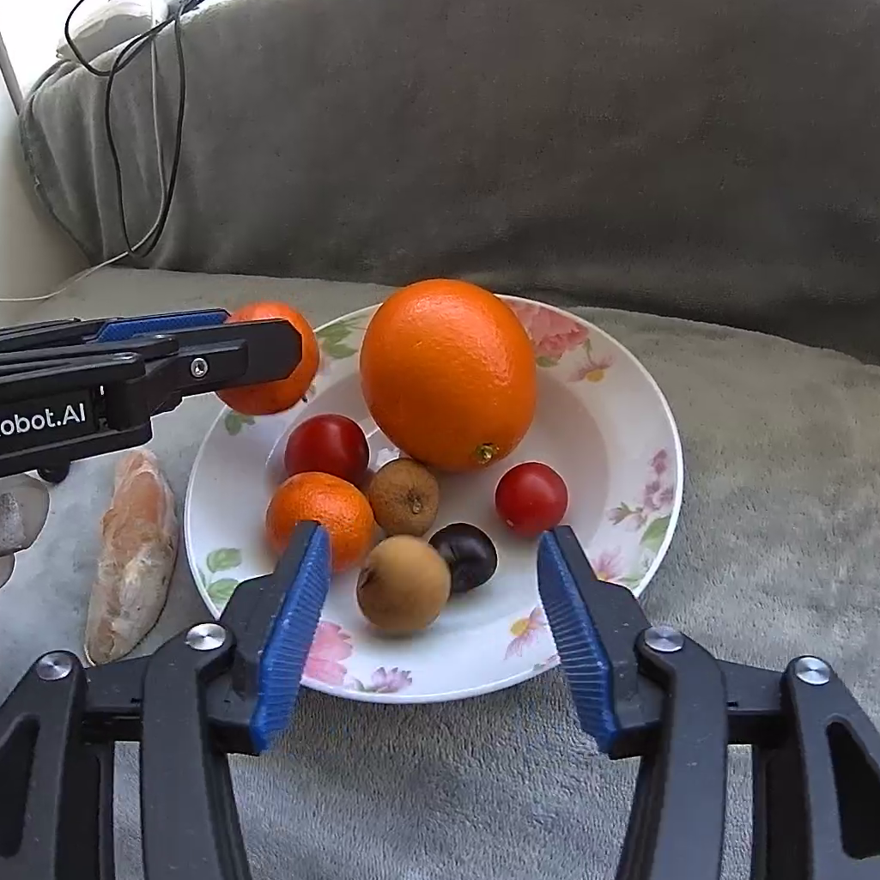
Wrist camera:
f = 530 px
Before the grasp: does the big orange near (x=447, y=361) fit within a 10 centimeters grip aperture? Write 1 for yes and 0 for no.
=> 1
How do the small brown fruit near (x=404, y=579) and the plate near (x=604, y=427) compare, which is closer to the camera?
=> The small brown fruit.
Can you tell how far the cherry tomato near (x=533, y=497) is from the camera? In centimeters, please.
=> 17.0 centimeters.
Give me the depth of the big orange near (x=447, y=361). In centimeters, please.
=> 17.0 centimeters.
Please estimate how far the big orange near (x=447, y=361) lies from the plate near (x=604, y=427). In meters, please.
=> 0.066 meters.
